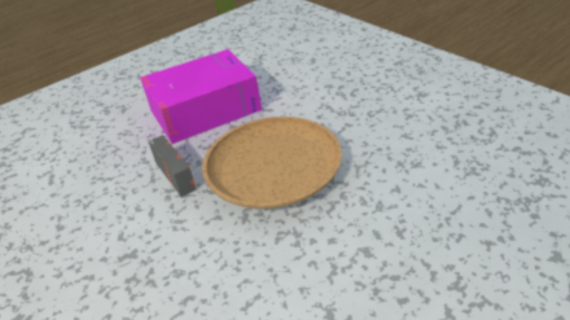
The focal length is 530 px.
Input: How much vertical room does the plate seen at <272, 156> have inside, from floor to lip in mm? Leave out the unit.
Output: 13
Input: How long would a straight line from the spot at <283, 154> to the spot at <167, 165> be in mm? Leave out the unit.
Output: 116
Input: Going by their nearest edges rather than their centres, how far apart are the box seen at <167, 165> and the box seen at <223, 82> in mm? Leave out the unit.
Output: 22
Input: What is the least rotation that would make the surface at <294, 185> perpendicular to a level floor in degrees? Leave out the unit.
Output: 90
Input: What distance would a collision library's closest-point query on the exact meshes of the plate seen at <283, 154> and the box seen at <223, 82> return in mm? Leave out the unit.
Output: 35
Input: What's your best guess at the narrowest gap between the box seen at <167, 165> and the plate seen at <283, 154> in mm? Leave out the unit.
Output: 10
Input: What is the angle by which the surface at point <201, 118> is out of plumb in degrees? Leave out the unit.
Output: 0
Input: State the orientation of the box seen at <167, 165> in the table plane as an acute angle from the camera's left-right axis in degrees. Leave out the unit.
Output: 58
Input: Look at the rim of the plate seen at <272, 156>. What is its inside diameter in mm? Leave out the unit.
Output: 132
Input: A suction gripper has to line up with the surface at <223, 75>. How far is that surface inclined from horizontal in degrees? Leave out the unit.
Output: 0
